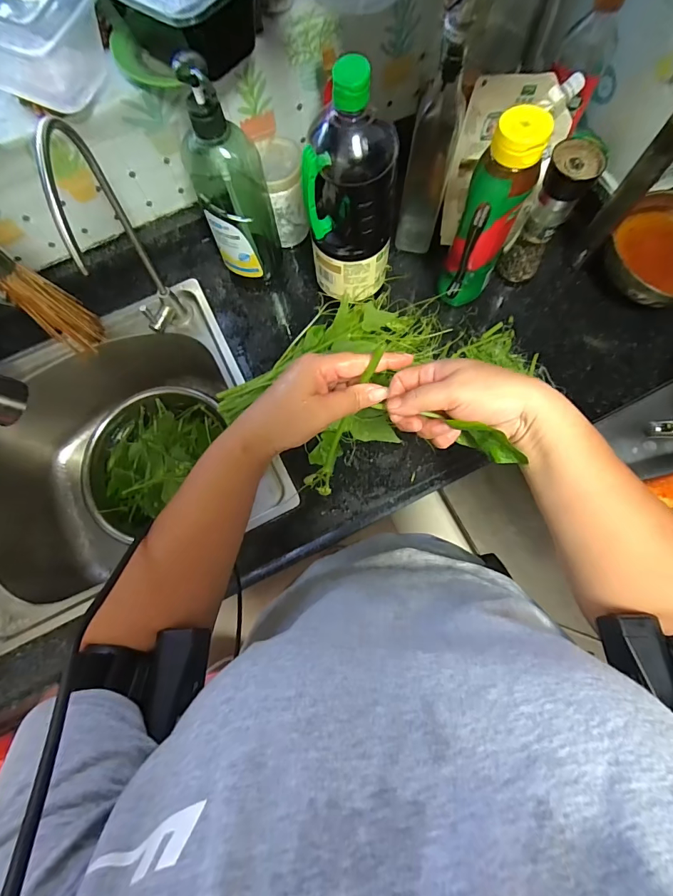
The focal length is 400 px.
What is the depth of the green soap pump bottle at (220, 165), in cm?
51.0
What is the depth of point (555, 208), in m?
0.514
